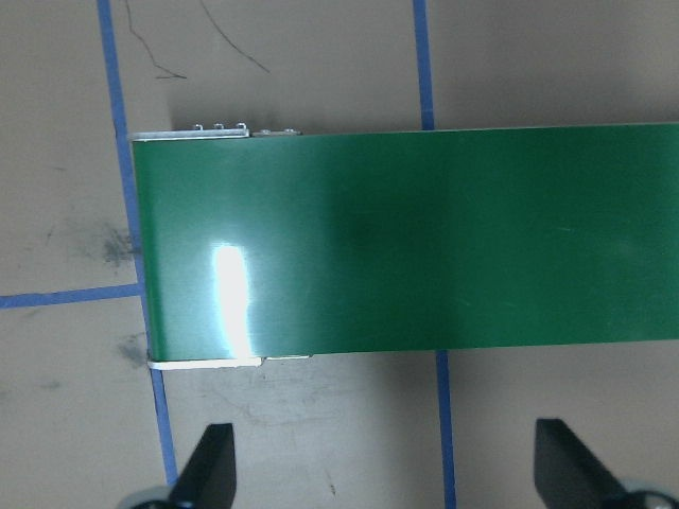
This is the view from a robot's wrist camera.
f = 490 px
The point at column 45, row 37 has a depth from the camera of 15.0 in.
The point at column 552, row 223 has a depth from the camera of 13.4 in.
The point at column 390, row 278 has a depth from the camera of 13.5 in.
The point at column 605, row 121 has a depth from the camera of 15.6 in.
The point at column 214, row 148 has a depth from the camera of 12.9 in.
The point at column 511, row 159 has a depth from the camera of 13.1 in.
